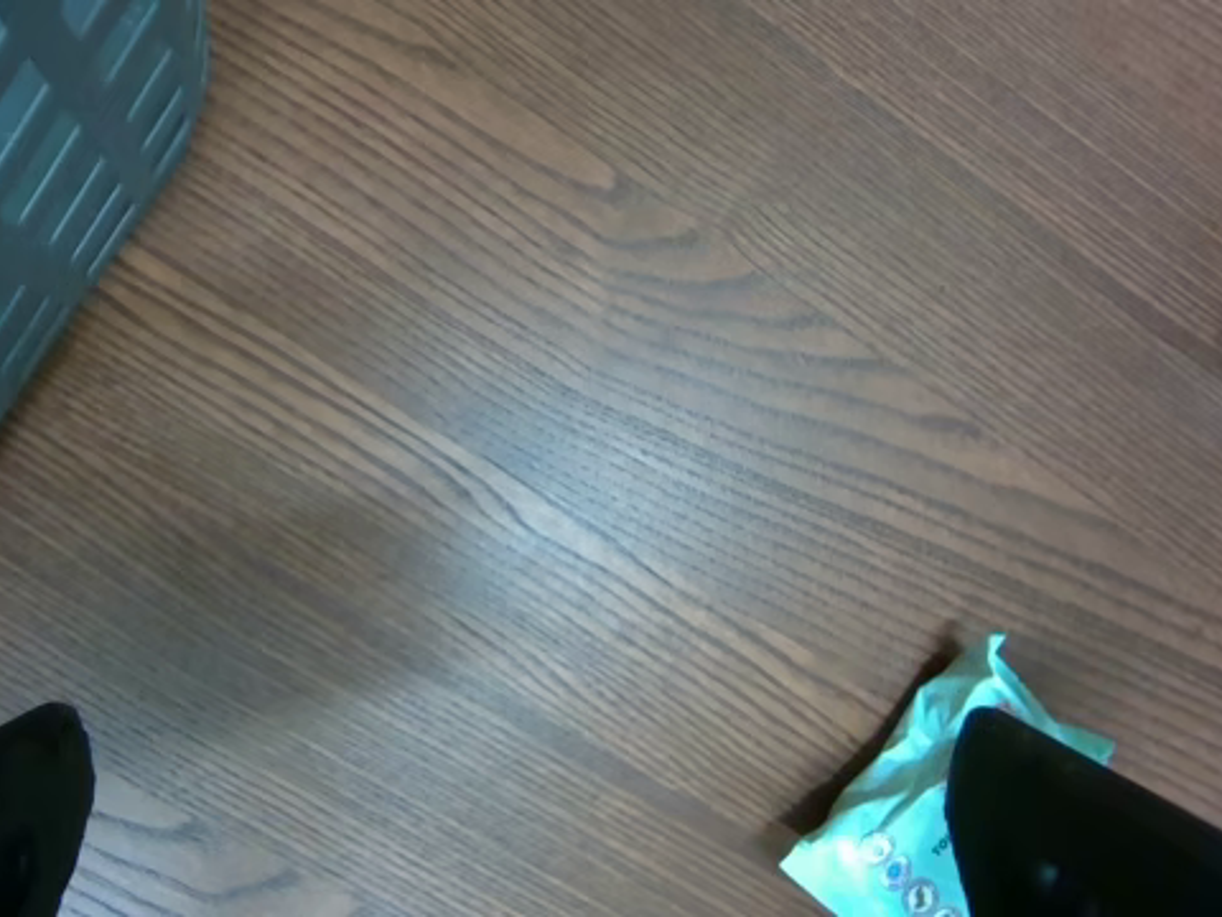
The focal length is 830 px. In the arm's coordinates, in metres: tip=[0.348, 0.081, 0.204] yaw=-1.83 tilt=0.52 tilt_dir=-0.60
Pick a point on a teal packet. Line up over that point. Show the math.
Teal packet: at (871, 864)
Where the gripper would land: (399, 572)
Gap right in the picture ≈ 0.174 m
Gap up in the picture ≈ -0.109 m
Picture right, in the arm's axes = (cos(yaw), sin(yaw)) = (cos(-1.83), sin(-1.83)) = (-0.256, -0.967)
Picture up, in the arm's axes = (-sin(yaw), cos(yaw)) = (0.967, -0.256)
Move = gap right × picture right + gap up × picture up = 0.174 × (-0.256, -0.967) + (-0.109) × (0.967, -0.256) = (-0.150, -0.140) m
Goal = tip + move = (0.348, 0.081) + (-0.150, -0.140) = (0.198, -0.059) m
Distance to move = √((-0.150)² + (-0.140)²) = 0.205 m
Already lined up (within 0.02 m)? 0.205 ≥ 0.02, so no
